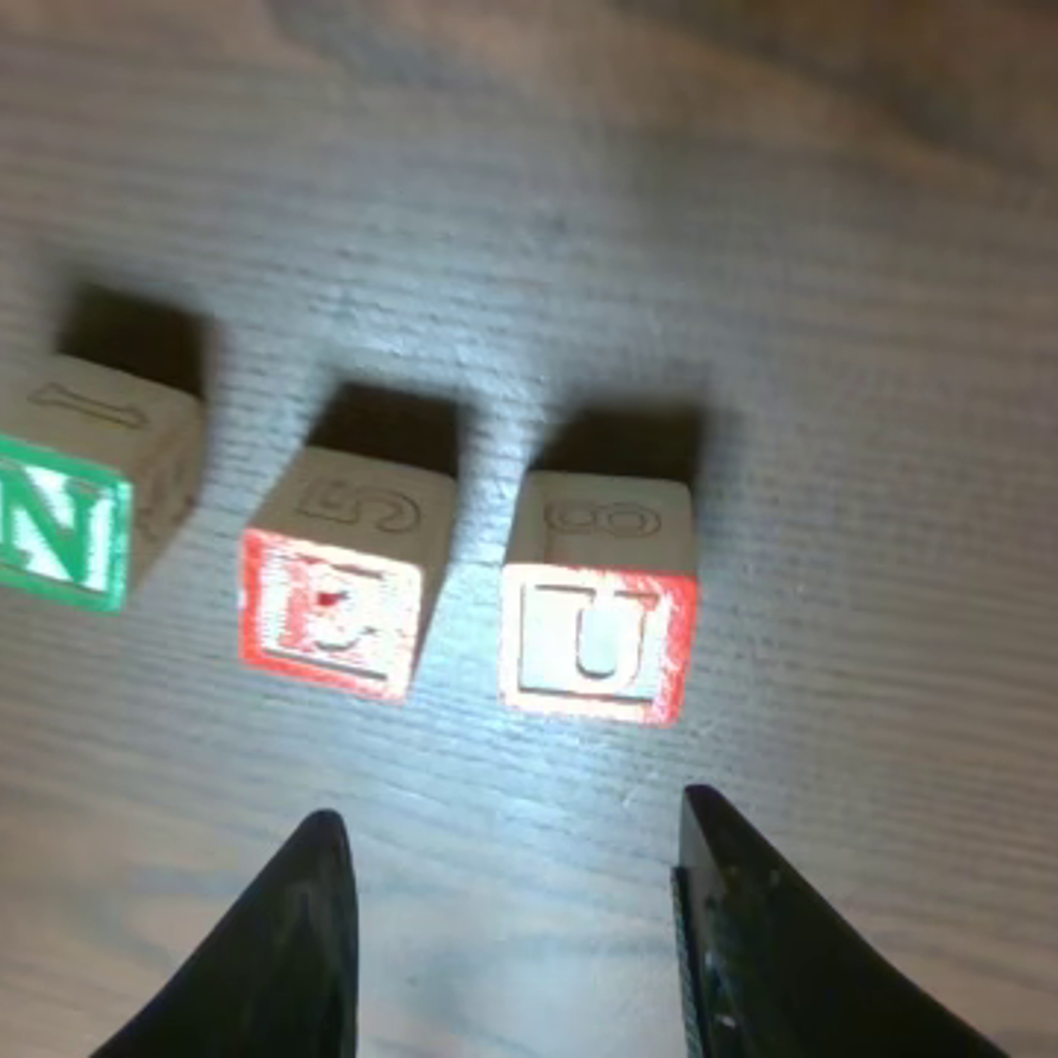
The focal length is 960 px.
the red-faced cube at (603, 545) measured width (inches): 1
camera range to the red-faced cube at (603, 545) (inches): 6
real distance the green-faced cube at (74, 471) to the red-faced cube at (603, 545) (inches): 3
